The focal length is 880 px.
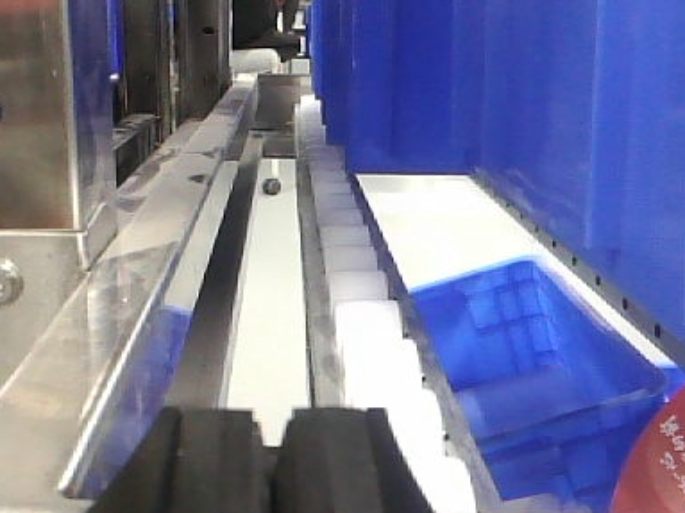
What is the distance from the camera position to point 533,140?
0.437 m

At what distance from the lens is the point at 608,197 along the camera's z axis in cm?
31.4

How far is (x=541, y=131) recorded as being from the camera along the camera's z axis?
41.8 centimetres

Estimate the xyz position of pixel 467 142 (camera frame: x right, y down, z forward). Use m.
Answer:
(0.077, -0.071, 0.554)

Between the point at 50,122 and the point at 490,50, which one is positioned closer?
the point at 50,122

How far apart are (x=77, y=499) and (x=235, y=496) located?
94 mm

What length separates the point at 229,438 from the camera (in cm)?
9.7

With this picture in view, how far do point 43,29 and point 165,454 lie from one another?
162 millimetres

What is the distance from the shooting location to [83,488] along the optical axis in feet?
0.573

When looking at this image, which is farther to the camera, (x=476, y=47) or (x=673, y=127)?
(x=476, y=47)

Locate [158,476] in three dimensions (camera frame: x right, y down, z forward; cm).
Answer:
(-1.9, 2.2, 9.0)

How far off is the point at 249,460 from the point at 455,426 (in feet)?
0.508

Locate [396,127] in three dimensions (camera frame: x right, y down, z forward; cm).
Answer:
(3.3, -8.0, 55.1)

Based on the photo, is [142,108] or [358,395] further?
[142,108]

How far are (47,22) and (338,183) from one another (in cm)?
33.7

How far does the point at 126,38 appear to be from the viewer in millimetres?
782

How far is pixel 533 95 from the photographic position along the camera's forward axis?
1.382 ft

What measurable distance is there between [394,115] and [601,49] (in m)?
0.259

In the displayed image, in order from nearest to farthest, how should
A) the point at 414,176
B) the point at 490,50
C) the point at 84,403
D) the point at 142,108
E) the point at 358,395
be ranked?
1. the point at 84,403
2. the point at 358,395
3. the point at 490,50
4. the point at 414,176
5. the point at 142,108

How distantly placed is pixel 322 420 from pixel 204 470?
0.052 feet

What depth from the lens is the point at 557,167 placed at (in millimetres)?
379

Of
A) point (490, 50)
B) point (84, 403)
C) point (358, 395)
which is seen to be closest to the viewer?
point (84, 403)

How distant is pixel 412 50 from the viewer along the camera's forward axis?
534 mm
